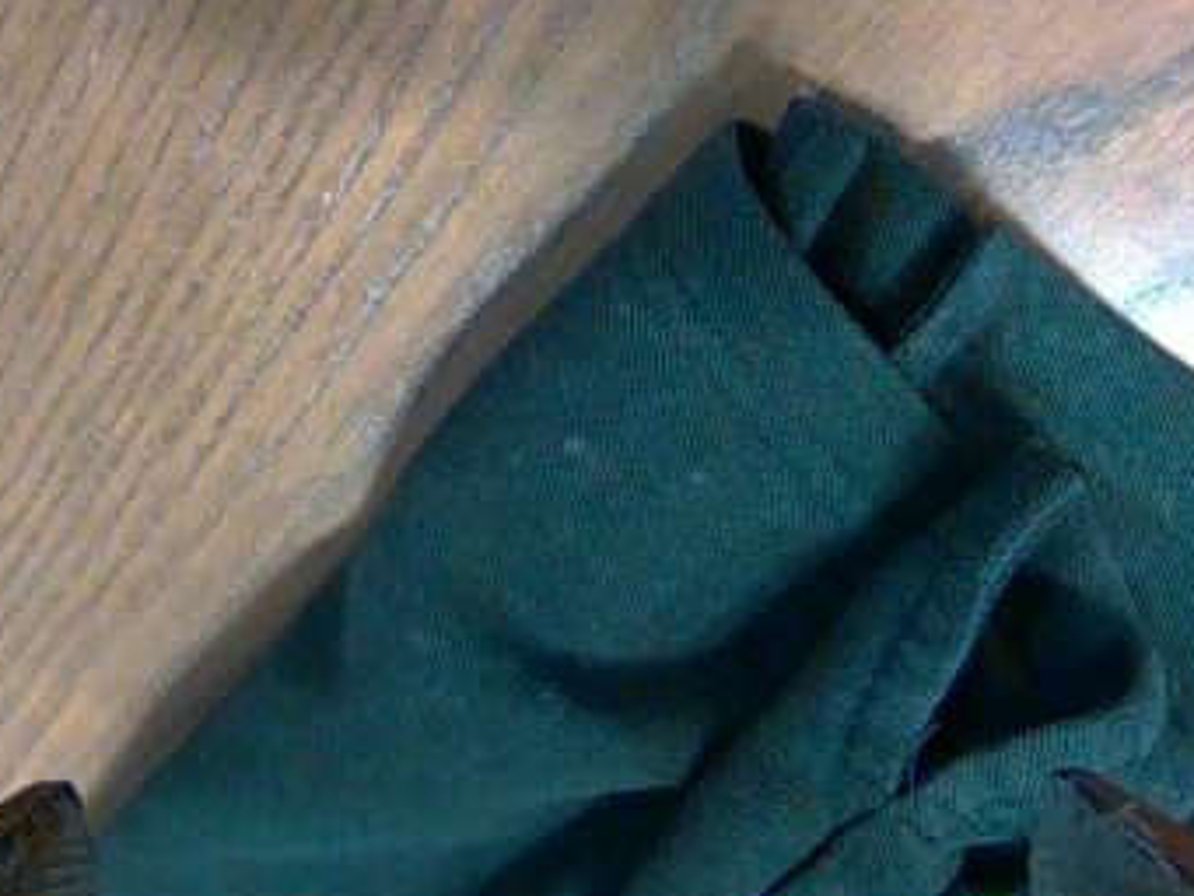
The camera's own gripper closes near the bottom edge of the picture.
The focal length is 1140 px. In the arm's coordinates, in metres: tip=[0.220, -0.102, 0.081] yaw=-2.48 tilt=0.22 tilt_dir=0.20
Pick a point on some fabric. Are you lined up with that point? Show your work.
Fabric: at (838, 551)
Going straight down, the gripper lands at: (653, 544)
Gap right in the picture ~ 0.025 m
Gap up in the picture ~ 0.000 m
Picture right, in the arm's axes = (cos(yaw), sin(yaw)) = (cos(-2.48), sin(-2.48)) = (-0.789, -0.614)
Picture up, in the arm's axes = (-sin(yaw), cos(yaw)) = (0.614, -0.789)
Move = gap right * picture right + gap up * picture up = 0.025 * (-0.789, -0.614) + 0.000 * (0.614, -0.789) = (-0.020, -0.015) m
Goal = tip + move = (0.220, -0.102) + (-0.020, -0.015) = (0.200, -0.117) m
Distance to move = sqrt((-0.020)**2 + (-0.015)**2) = 0.025 m
Lined up (within 0.02 m)? 0.025 >= 0.02, so no
